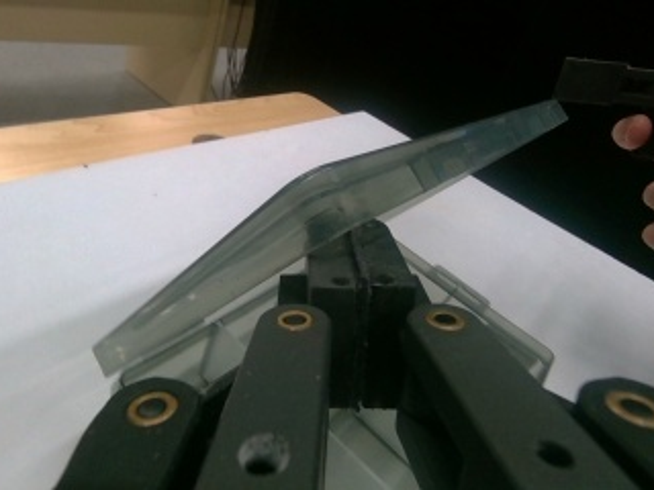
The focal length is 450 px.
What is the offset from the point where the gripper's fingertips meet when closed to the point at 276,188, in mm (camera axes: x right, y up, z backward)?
(-45, 56, -266)

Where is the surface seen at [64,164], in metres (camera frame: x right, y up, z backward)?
(-0.211, 0.065, -0.340)

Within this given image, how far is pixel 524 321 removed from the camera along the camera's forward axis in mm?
352

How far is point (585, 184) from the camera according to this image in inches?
32.03

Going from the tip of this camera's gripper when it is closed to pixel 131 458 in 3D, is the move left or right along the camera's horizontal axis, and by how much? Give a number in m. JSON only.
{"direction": "left", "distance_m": 0.024}

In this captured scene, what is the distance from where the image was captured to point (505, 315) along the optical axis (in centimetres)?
35.1

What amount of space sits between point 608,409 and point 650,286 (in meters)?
0.506

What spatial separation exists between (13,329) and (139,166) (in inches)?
6.67

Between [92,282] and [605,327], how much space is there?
39.2cm

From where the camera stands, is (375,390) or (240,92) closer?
(375,390)

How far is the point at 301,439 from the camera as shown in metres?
0.050

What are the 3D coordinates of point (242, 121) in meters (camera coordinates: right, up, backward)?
(-0.099, 0.143, -0.508)

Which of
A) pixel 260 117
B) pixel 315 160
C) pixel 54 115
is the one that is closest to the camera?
pixel 315 160

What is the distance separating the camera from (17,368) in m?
0.186

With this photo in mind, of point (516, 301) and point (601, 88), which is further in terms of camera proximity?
point (516, 301)

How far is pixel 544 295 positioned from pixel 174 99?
1.868 m

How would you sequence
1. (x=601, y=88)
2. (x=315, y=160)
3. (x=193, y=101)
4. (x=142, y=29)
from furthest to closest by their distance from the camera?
(x=193, y=101), (x=142, y=29), (x=315, y=160), (x=601, y=88)

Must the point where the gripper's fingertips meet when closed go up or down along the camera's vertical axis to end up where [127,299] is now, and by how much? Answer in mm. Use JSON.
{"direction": "down", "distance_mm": 22}

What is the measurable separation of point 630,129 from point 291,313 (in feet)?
0.967

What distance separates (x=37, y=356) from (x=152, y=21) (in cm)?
153.4

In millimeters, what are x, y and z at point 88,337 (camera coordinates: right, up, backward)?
(-117, -46, -210)

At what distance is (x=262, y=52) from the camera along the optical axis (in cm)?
140.7

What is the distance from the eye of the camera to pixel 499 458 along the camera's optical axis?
0.049 meters

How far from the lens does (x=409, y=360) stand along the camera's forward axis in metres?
0.073

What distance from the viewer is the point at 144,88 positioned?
6.478 feet

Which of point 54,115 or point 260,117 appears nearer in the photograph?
point 260,117

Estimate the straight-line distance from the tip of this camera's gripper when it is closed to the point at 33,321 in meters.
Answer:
0.174
